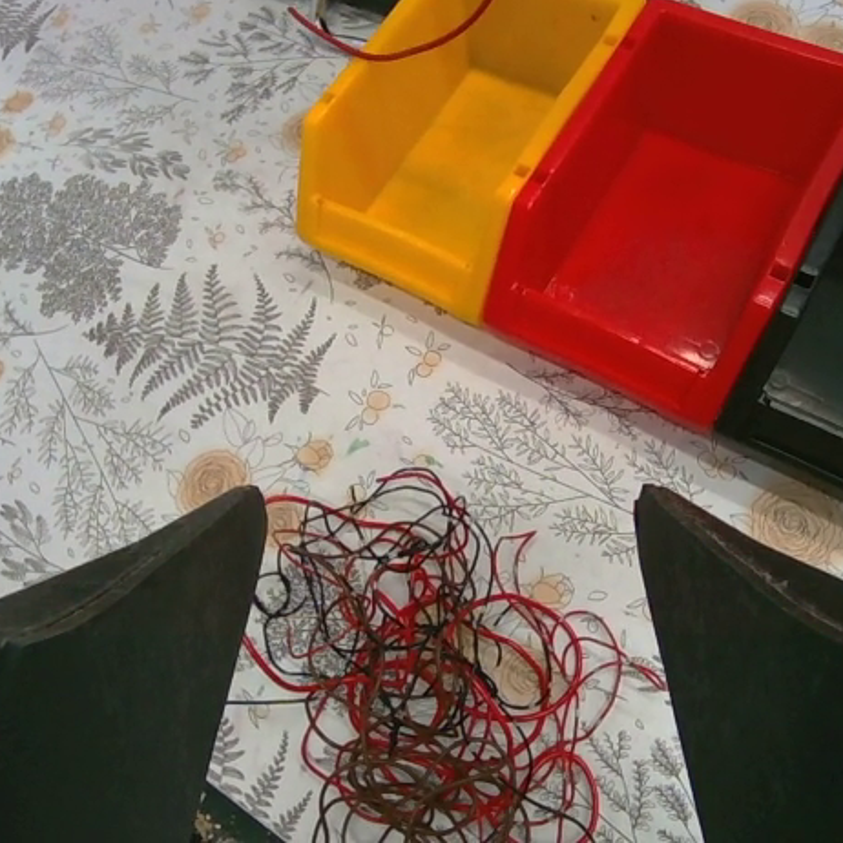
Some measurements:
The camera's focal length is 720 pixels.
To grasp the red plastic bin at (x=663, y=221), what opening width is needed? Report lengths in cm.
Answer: 11.9
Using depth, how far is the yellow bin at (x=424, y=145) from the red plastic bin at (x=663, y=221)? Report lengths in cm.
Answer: 15.3
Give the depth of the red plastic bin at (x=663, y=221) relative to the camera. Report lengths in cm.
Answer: 39.6
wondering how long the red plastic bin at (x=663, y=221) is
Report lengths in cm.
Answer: 18.4
